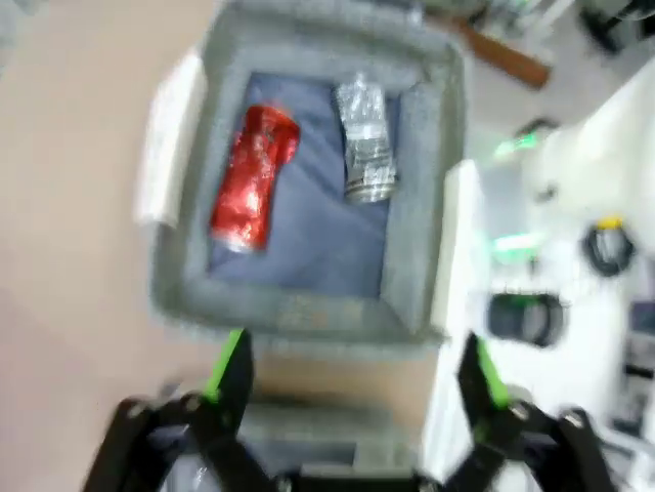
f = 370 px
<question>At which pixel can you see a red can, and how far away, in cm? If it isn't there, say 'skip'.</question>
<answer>(253, 177), 29.2 cm</answer>
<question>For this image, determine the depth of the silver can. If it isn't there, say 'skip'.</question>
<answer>Roughly 32.9 cm</answer>
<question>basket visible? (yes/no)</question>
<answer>Yes</answer>
